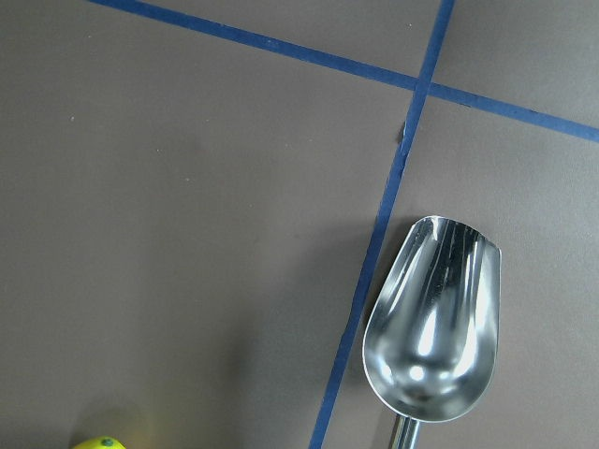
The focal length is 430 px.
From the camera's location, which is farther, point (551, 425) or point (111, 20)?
point (551, 425)

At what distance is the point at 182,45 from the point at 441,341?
0.30 metres

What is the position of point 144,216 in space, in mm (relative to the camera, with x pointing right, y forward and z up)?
(-125, 347, 5)

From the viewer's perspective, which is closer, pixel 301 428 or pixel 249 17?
pixel 249 17

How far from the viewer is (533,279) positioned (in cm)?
34.5

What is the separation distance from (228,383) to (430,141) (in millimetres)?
255

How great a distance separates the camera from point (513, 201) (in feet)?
1.11

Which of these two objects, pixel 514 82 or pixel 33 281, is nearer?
pixel 514 82

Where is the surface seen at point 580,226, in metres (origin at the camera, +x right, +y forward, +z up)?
(0.221, 0.340, -0.003)

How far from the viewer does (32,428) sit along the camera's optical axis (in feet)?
1.20

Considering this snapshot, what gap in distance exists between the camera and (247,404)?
14.17 inches

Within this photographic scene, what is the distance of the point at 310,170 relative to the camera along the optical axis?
1.117 ft

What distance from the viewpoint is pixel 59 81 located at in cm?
33.8

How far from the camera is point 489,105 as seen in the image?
13.10 inches

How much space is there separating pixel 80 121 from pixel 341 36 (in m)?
0.21

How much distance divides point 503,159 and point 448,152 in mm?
43

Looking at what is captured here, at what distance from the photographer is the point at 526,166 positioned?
33.7 centimetres

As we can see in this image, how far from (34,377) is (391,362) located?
0.29 metres

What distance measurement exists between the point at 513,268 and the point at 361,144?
15.7 cm

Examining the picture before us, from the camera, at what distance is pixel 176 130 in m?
0.34

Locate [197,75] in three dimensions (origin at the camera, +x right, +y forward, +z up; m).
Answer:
(-0.080, 0.336, 0.115)
